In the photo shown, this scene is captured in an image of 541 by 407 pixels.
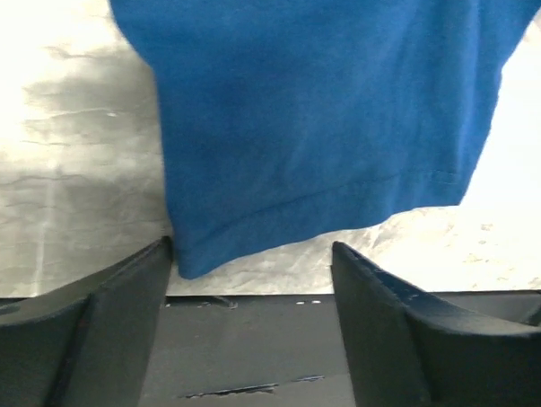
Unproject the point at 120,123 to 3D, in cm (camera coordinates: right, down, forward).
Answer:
(-5.2, -2.8, 12.1)

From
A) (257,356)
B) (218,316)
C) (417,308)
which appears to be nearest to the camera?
(417,308)

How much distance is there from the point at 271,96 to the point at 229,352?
0.451 feet

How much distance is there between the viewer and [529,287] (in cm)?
30.0

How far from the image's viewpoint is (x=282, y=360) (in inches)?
8.35

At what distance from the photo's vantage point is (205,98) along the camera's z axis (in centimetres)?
12.7

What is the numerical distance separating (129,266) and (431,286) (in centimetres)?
20.8

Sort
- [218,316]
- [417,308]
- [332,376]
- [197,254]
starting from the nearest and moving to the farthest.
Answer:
1. [417,308]
2. [197,254]
3. [218,316]
4. [332,376]

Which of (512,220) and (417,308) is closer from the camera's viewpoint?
(417,308)

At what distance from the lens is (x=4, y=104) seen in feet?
0.346

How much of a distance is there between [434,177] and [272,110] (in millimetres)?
103

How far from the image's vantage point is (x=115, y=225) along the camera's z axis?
137 millimetres

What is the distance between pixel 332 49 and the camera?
0.447 ft

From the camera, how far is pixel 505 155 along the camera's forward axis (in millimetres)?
206

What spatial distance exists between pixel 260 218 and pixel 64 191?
0.260ft

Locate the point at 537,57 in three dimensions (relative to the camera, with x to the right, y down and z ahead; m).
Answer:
(0.136, -0.074, 0.179)

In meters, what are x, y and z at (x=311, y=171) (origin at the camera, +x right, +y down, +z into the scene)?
(0.019, -0.015, 0.159)

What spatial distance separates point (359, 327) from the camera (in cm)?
9.9

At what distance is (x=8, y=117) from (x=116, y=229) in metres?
0.053

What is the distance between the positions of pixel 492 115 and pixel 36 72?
20.2cm

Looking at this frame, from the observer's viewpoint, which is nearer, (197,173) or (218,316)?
(197,173)

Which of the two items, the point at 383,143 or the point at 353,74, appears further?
the point at 383,143

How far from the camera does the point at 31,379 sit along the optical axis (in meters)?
0.060
